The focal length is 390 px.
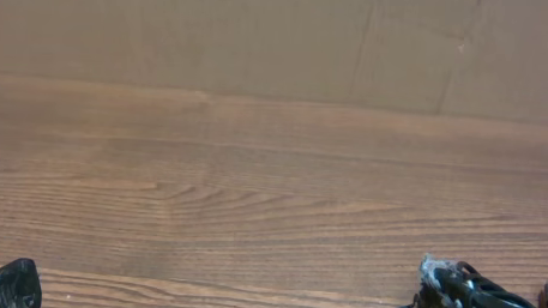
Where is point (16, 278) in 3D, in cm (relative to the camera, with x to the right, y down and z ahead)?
(-5.7, 2.8, 8.1)

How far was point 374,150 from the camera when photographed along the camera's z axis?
51.7 centimetres

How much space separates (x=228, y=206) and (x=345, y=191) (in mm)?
132

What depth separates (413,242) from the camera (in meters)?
0.37

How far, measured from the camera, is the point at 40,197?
1.151 ft

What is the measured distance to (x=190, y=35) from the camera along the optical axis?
573mm

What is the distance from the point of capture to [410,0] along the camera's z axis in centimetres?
56.6

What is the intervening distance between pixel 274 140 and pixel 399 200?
16.7cm

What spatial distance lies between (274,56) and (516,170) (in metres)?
0.36

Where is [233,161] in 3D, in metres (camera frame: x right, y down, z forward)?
(-0.048, 0.008, 0.452)

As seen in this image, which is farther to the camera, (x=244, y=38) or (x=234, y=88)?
(x=234, y=88)

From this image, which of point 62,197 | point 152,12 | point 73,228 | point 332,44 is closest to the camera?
point 73,228

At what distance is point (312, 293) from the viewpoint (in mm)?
307

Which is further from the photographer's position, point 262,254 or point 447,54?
point 447,54

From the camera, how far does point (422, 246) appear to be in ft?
1.22

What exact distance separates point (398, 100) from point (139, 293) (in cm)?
50.5

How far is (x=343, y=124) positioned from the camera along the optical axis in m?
0.57

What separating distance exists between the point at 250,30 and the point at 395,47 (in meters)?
0.22

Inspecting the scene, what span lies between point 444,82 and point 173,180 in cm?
45.6

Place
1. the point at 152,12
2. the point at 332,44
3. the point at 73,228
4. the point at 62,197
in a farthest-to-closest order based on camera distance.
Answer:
the point at 332,44 → the point at 152,12 → the point at 62,197 → the point at 73,228

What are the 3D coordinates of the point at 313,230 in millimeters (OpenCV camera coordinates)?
(36, 71, 368)

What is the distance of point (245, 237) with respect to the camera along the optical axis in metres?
0.35

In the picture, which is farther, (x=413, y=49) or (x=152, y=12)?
(x=413, y=49)
